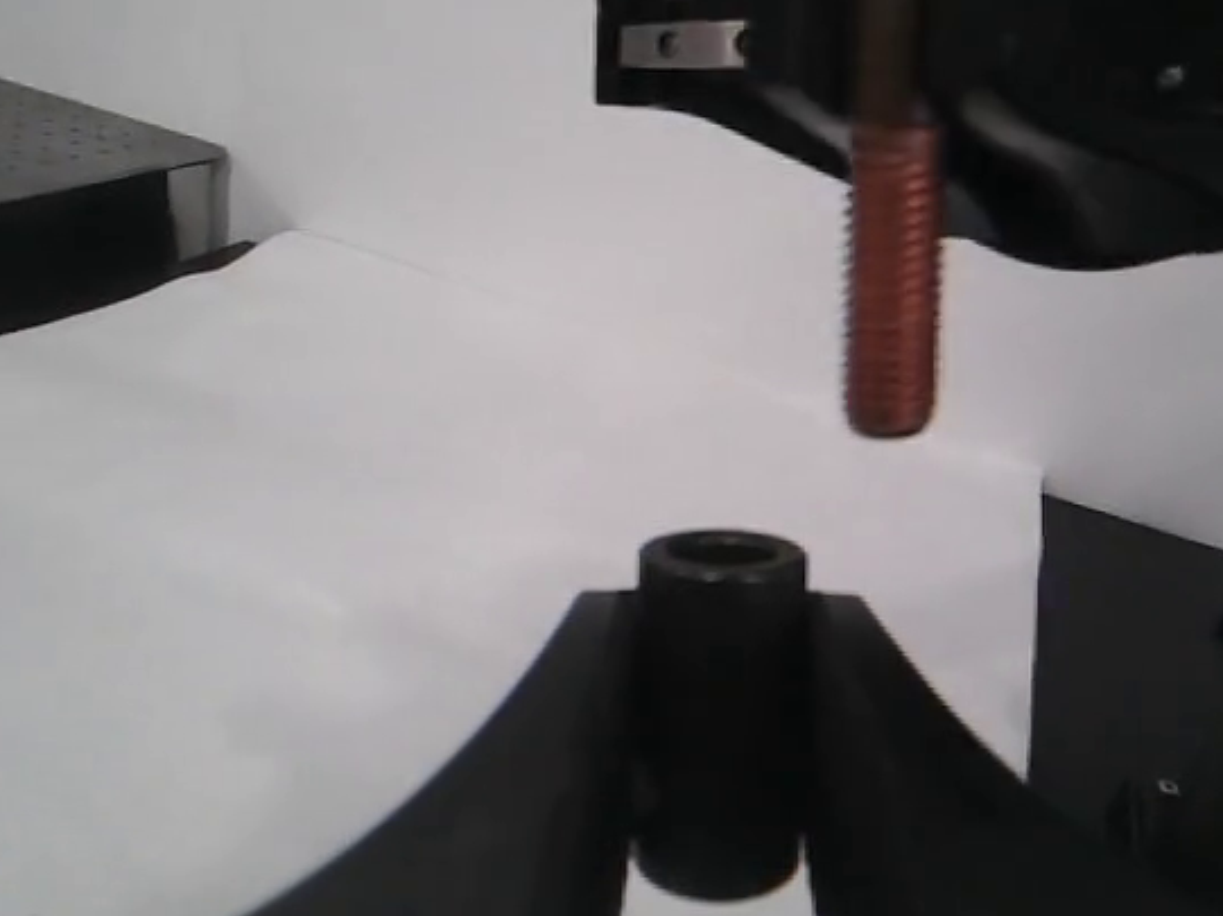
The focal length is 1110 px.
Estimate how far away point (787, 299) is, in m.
0.700
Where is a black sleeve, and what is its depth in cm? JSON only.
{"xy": [720, 745], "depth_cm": 10.5}
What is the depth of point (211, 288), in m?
0.722
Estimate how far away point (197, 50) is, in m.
0.779
